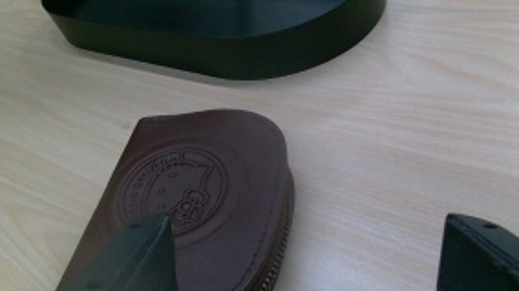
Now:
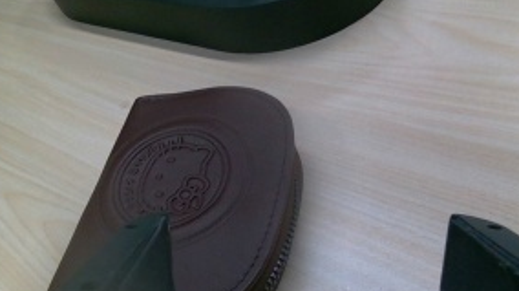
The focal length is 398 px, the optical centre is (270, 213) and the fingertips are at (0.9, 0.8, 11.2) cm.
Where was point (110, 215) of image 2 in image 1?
[115, 224]
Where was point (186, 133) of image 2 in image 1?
[186, 151]
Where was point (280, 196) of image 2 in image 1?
[274, 207]
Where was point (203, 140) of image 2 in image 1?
[203, 156]
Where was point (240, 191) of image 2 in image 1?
[237, 203]
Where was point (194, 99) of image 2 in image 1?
[194, 120]
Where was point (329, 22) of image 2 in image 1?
[319, 53]
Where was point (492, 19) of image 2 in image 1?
[466, 52]
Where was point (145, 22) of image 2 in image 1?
[147, 50]
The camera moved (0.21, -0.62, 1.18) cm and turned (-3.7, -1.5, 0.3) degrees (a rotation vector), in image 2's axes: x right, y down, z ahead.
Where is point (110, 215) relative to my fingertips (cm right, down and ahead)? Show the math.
In image 1: (115, 224)
Lens distortion: small
Corrected for the turn = (115, 224) rotated by (3.7, 1.5, -0.3) degrees = (127, 199)
Disparity in x = 127 - 110 = 17 px
Pixels from centre = 127 - 270 = -143 px
Depth = (focal length · move right - pixels from centre · move ahead) / disparity = (398 · 0.21 - (-143) · 1.18) / 17 = (83.58 - (-168.74)) / 17 = 252.32 / 17 = 14.8 cm
Right of the camera = (x - centre x) · depth / focal length = (110 - 270) · 14.8 / 398 = -5.9 cm
Down from the camera = (y - centre y) · depth / focal length = (215 - 213) · 14.8 / 398 = 0.1 cm
From the fingertips = (right, down, depth) - fingertips = (-5.9, 0.1, 14.8) - (0.9, 0.8, 11.2) = (-6.8, -0.7, 3.6) cm
Would the fingertips close on that exact spot? no
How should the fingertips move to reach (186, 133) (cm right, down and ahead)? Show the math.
In image 1: (186, 151)
Lens distortion: small
Corrected for the turn = (186, 151) rotated by (3.7, 1.5, -0.3) degrees = (195, 125)
Disparity in x = 195 - 186 = 9 px, too small to triangulate
Estimated depth ≈ 16.7 cm
Right of the camera = (x - centre x) · depth / focal length = (186 - 270) · 16.7 / 398 = -3.5 cm
Down from the camera = (y - centre y) · depth / focal length = (133 - 213) · 16.7 / 398 = -3.4 cm
From the fingertips = (right, down, depth) - fingertips = (-3.5, -3.4, 16.7) - (0.9, 0.8, 11.2) = (-4.4, -4.2, 5.5) cm
Would the fingertips close on that exact spot? no
